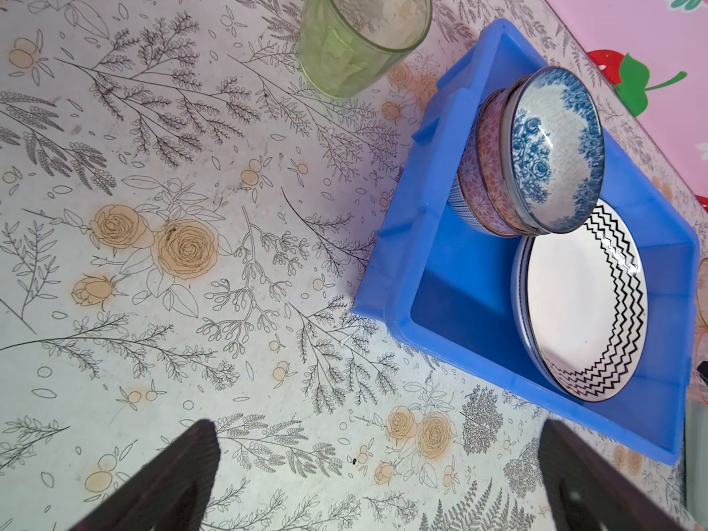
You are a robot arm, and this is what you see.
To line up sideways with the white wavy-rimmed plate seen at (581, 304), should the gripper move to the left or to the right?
right
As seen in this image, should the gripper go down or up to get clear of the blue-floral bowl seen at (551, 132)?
down
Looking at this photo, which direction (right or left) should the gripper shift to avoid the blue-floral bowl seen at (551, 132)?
left
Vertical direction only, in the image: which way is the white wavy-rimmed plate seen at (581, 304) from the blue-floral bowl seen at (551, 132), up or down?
down
